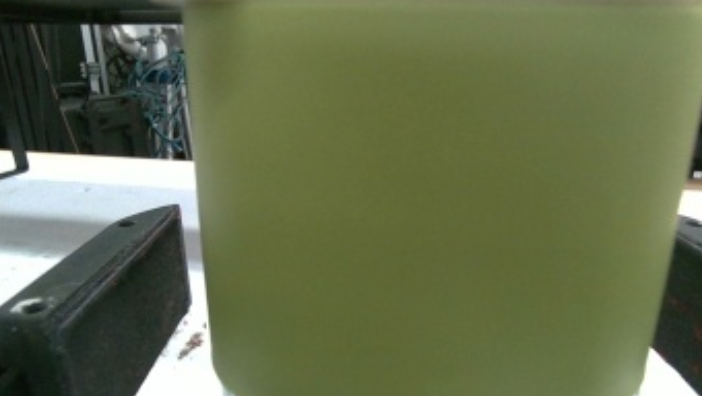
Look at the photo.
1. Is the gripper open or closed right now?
Open, jaws apart
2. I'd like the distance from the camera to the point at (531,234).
Depth: 0.041 meters.
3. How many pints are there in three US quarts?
There are six US pints in three US quarts.
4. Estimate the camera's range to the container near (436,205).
About 0.040 meters from the camera.
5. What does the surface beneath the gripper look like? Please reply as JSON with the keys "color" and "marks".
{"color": "white", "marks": "some reddish-brown specks"}
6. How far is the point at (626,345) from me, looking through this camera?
Depth: 0.044 meters.
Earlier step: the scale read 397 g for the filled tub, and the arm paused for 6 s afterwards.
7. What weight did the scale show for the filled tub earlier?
397 g
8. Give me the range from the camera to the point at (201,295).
Maybe 0.227 meters.
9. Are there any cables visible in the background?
Yes, there are bluish cables in the background at the upper left.
